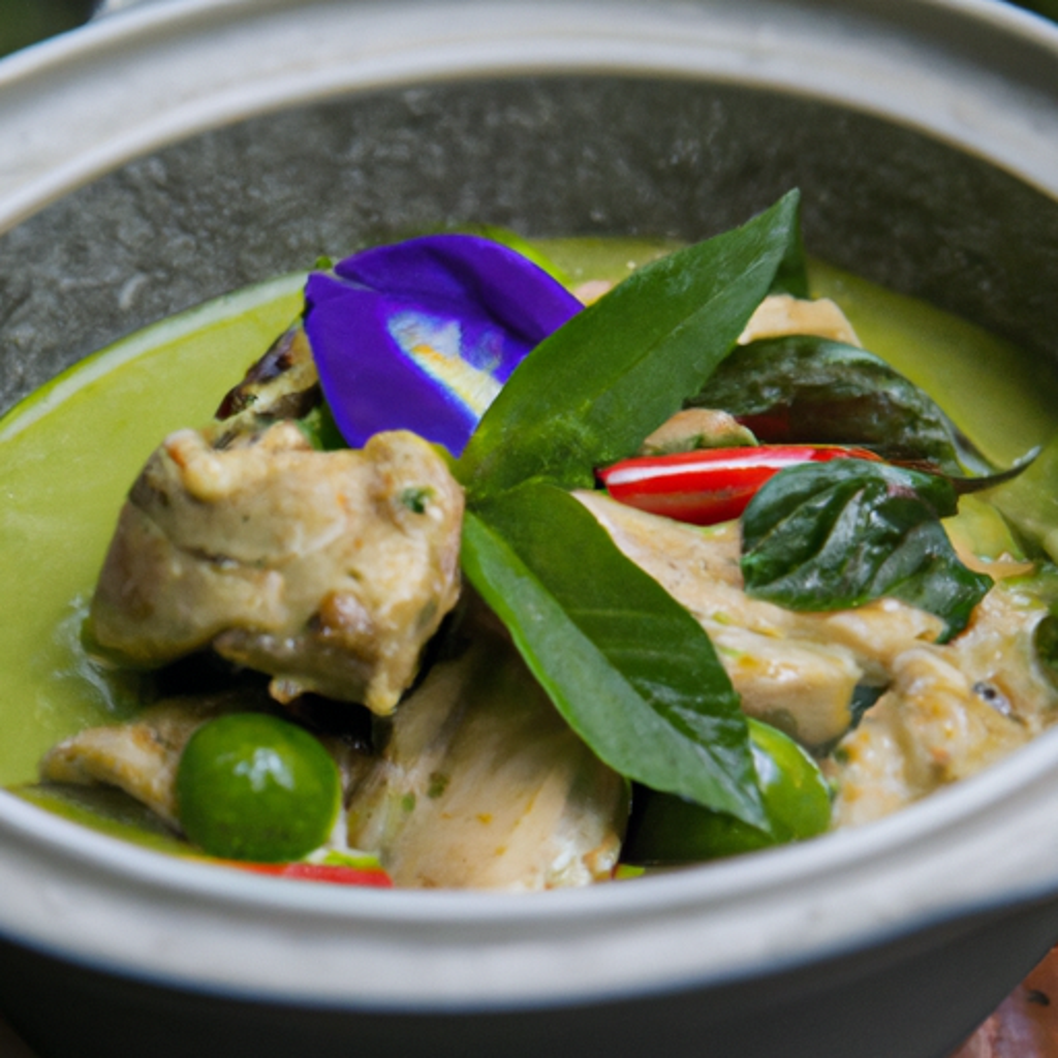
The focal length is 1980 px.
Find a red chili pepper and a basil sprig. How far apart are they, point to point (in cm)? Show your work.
Red chili pepper: pixel (709, 478), depth: about 25.3 cm
Basil sprig: pixel (575, 558), depth: about 22.3 cm
Difference in the image plane: about 2.0 cm
Depth difference = 25.3 - 22.3 = 3.0 cm
Distance = sqrt(difference in the image plane^2 + depth difference^2) = sqrt(2.0^2 + 3.0^2) = 3.6 cm
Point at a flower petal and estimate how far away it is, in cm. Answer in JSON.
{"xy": [426, 333], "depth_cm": 27.2}
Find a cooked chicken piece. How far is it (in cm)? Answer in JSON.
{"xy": [286, 563], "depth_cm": 22.3}
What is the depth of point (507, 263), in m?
0.28
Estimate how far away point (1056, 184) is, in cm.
29.6
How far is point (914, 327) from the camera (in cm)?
32.4
